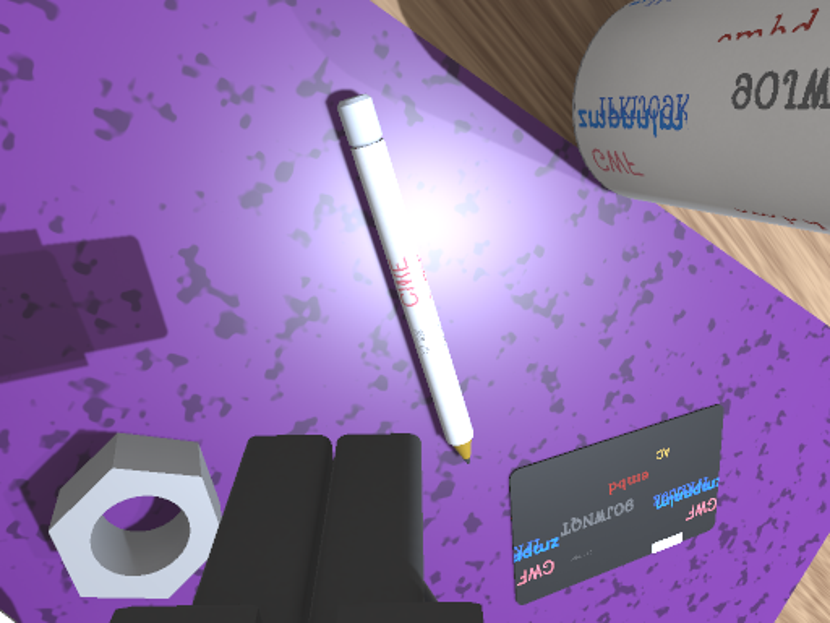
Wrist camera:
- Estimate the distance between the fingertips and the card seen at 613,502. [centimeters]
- 15.4 centimeters
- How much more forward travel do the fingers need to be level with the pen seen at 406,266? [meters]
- 0.075 meters
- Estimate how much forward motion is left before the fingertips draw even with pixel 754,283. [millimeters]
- 123 millimeters
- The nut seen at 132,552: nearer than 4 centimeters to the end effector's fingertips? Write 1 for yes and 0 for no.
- 0
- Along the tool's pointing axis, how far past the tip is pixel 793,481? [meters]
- 0.119 meters
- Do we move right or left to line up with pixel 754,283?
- Right
